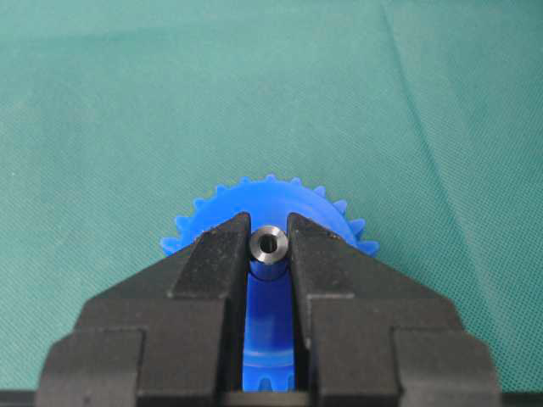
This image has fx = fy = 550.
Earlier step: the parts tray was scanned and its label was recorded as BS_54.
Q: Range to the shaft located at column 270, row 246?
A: 15.1 centimetres
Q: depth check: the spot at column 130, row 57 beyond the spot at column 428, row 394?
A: yes
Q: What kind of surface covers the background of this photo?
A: Green woven cloth
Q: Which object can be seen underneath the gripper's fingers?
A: A blue plastic part with a toothed, gear-like edge is underneath the fingers.
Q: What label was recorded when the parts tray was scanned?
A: The label recorded for the parts tray was BS_54.
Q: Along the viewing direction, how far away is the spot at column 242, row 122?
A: 25.2 centimetres
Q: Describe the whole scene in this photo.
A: Two black gripper fingers meet around a small upright cylinder with a pale, shiny end. Beneath them is a bright blue plastic part with teeth around its rim. Everything is set against a green cloth with a visible seam or crease on the right.
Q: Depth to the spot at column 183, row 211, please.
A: 23.2 centimetres
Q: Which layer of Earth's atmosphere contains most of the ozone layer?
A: The stratosphere
